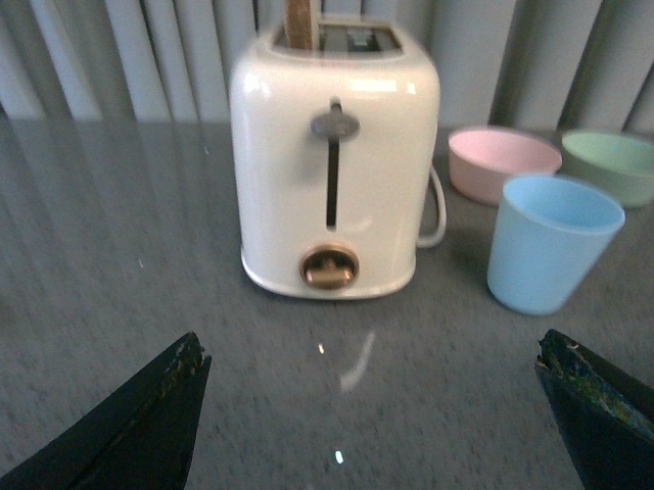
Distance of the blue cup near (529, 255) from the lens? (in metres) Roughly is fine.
0.26 metres
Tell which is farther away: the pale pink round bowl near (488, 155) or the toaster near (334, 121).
the pale pink round bowl
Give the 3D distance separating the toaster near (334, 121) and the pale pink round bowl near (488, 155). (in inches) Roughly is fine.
14 inches
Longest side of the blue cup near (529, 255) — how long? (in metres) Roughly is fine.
0.10 metres
